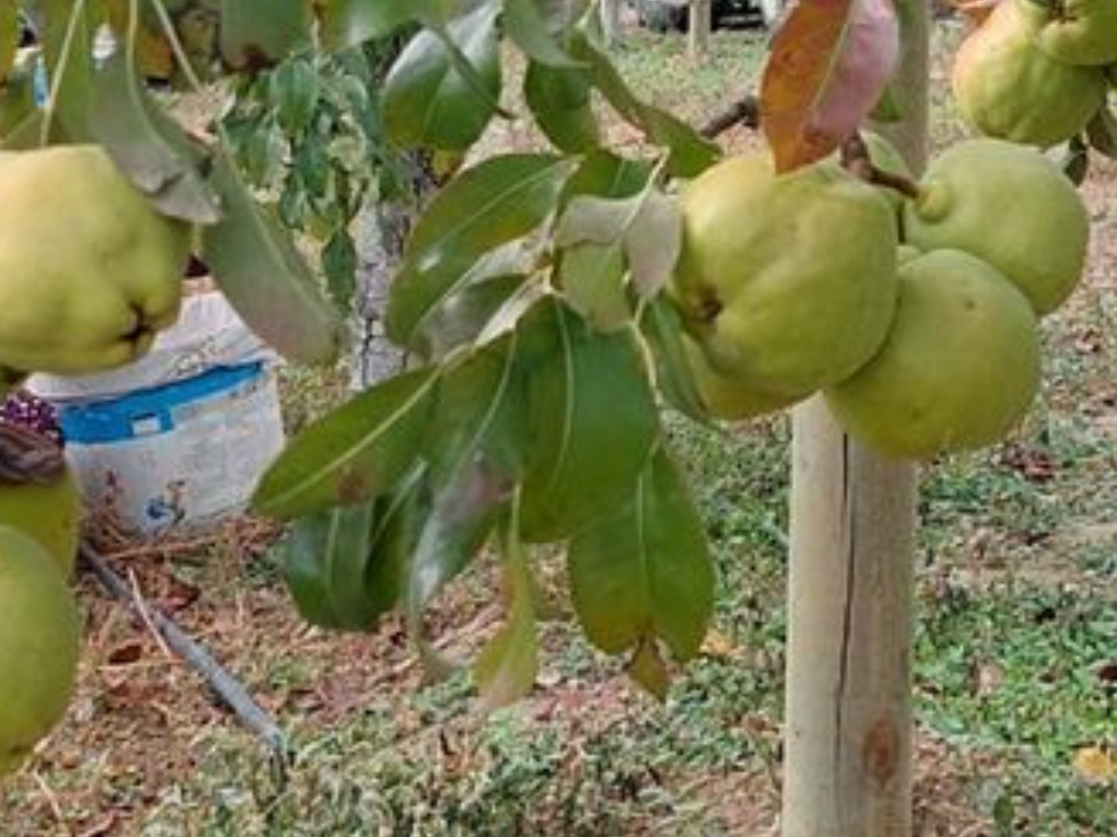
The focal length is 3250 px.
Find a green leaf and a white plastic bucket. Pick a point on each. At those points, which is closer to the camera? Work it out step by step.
Green leaf: at (469, 462), depth: about 113.9 cm
White plastic bucket: at (172, 428), depth: about 377.7 cm
Compare the depths: 113.9 < 377.7
Closer to the camera: green leaf
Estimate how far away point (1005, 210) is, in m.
1.281
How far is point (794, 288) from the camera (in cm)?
115.1
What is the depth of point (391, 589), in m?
1.172
